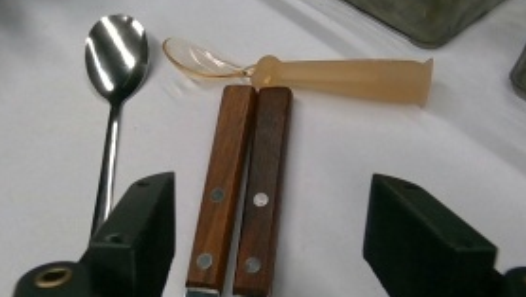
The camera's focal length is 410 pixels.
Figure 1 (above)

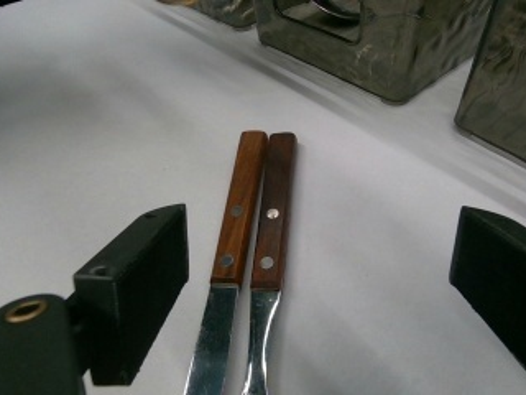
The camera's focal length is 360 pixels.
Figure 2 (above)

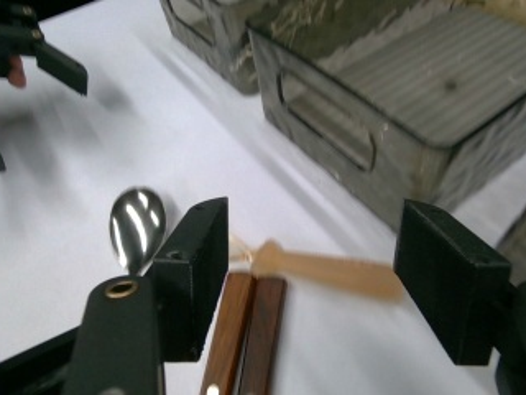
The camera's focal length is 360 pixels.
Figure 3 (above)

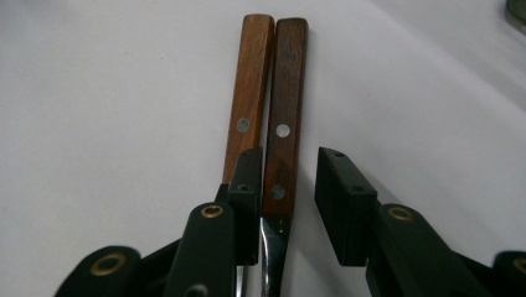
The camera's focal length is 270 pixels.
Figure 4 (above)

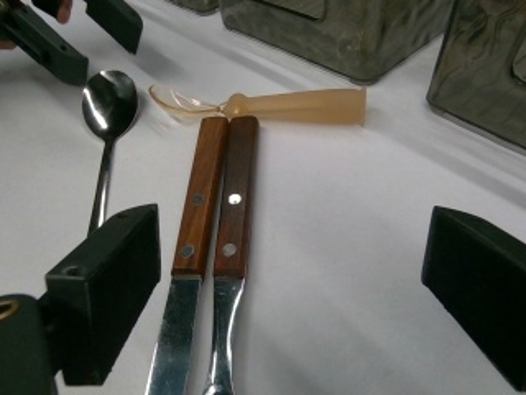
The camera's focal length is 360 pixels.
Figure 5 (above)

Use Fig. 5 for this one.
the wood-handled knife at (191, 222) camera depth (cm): 15.7
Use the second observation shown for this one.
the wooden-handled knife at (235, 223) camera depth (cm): 16.9
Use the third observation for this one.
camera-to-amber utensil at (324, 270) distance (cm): 18.5
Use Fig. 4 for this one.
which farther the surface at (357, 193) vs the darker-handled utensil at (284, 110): darker-handled utensil at (284, 110)
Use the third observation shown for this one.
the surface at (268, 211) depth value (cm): 22.7
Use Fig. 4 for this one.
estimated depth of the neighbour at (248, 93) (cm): 12.4
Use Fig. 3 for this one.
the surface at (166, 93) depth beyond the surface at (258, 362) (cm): 15.7
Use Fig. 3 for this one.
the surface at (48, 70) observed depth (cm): 28.0
